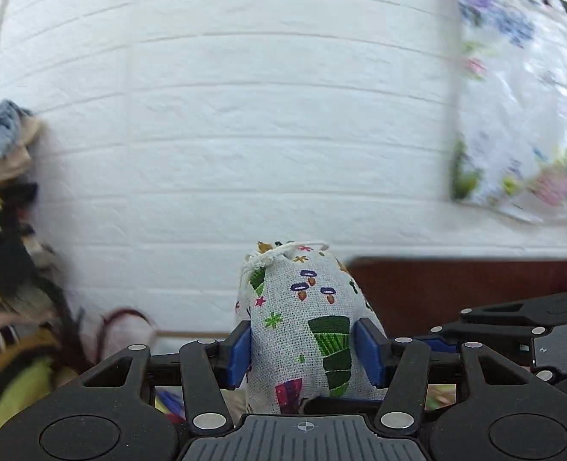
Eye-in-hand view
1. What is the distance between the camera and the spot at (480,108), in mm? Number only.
372
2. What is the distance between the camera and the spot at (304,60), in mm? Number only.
390
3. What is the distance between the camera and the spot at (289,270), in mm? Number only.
156
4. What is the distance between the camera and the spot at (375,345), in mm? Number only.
103
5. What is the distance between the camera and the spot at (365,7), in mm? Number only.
364
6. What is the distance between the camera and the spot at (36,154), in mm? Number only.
405
